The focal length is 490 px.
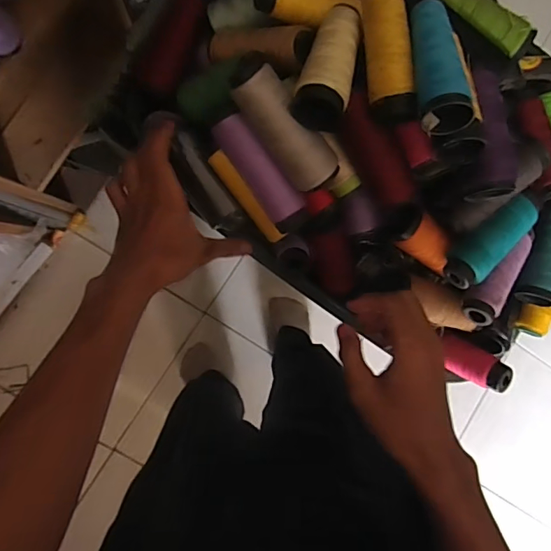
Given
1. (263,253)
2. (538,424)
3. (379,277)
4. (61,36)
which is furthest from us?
(538,424)

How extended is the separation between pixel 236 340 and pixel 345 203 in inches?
33.81

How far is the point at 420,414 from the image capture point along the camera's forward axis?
348 mm

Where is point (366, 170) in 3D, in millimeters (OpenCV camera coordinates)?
(85, -98, 443)

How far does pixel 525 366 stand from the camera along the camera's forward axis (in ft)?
4.641

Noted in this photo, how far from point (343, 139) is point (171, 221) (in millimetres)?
171

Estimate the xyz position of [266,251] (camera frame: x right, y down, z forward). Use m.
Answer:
(-0.009, -0.027, 0.525)

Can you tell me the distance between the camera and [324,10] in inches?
15.90

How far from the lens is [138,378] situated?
1305mm

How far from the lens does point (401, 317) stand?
358mm

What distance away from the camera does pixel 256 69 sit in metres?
0.368

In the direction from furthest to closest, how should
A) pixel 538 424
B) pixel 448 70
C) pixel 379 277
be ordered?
1. pixel 538 424
2. pixel 379 277
3. pixel 448 70

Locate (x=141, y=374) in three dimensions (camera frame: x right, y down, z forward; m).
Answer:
(-0.335, 0.248, 1.305)

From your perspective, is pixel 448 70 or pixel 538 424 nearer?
pixel 448 70

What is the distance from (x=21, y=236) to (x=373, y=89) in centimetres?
96.5

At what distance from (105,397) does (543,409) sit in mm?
1457

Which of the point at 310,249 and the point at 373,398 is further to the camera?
the point at 310,249

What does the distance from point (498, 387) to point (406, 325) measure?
0.751 feet

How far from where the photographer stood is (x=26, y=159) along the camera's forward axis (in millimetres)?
916

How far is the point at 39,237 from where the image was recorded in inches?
45.73

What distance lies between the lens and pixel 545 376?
141.8 cm

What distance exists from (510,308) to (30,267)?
1.064 m

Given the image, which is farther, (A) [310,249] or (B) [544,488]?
(B) [544,488]
